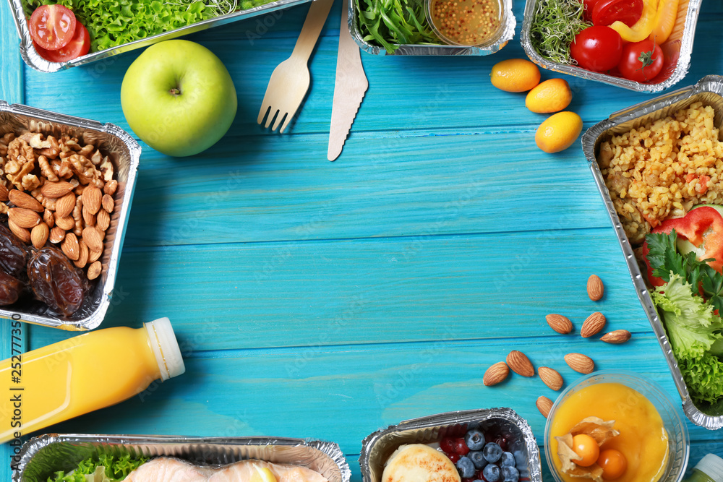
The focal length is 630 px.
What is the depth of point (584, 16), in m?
0.46
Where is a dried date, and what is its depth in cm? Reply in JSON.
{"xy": [56, 280], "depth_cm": 40.1}
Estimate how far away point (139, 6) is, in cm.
43.2
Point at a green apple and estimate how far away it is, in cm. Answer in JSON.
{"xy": [178, 97], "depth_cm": 40.9}
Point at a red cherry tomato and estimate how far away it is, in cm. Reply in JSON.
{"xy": [70, 48], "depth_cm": 43.2}
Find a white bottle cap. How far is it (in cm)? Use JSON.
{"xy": [165, 348], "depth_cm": 41.2}
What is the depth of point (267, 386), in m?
0.44
